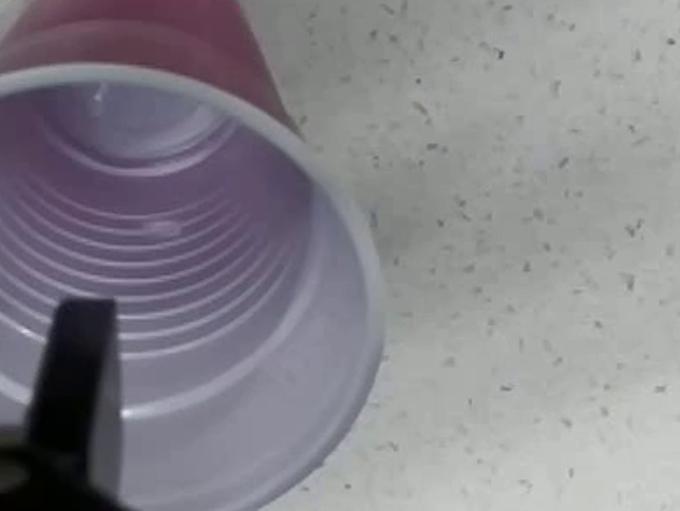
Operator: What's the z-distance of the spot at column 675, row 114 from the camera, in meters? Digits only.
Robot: 0.329
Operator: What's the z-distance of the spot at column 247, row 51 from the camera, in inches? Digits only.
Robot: 9.7
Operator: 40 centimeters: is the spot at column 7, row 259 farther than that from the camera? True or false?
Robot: false
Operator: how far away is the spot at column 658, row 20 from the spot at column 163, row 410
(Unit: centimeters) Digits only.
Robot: 15.5
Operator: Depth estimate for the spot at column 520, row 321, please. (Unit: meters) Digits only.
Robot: 0.358
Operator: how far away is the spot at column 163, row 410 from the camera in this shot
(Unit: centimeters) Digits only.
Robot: 25.2
